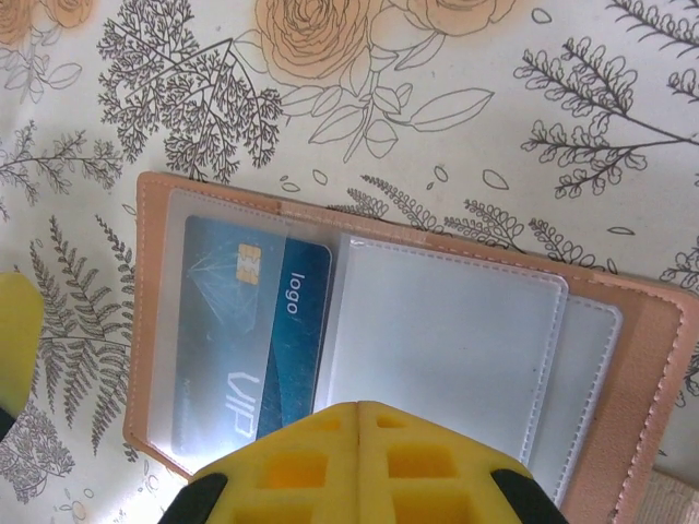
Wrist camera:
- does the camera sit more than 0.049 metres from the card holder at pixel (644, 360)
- Yes.
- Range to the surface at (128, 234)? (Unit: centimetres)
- About 15.8 centimetres.
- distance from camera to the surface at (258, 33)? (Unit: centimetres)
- About 12.5 centimetres.
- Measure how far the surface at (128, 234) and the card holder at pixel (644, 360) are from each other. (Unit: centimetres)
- About 16.5 centimetres.
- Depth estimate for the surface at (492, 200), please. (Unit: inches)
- About 4.1 inches.
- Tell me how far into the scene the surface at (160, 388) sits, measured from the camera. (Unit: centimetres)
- About 16.0 centimetres.
